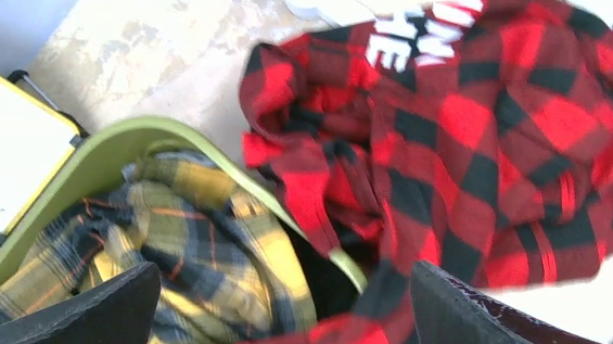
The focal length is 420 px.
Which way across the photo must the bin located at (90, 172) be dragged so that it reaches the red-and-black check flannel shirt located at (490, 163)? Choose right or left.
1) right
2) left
1
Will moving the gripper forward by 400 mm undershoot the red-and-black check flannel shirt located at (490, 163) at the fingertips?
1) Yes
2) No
2
